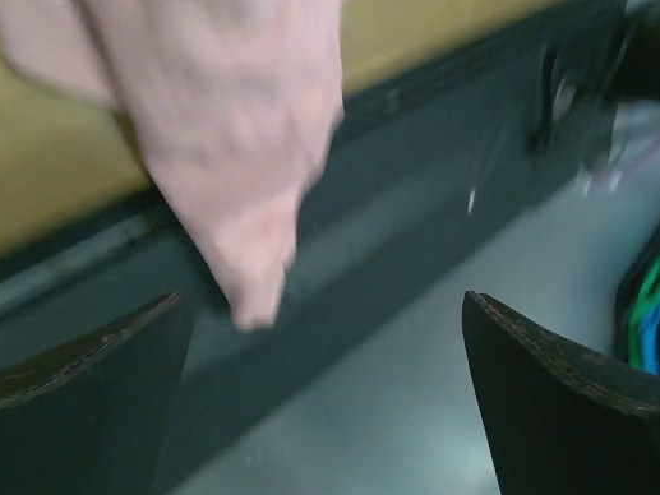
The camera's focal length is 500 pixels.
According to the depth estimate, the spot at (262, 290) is 22.1 centimetres from the camera.
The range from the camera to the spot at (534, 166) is 35.3 centimetres.
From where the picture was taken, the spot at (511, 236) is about 36.8 centimetres away.
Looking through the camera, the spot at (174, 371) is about 13.9 centimetres away.
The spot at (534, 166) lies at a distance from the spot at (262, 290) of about 23.4 centimetres.
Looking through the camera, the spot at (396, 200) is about 27.1 centimetres away.
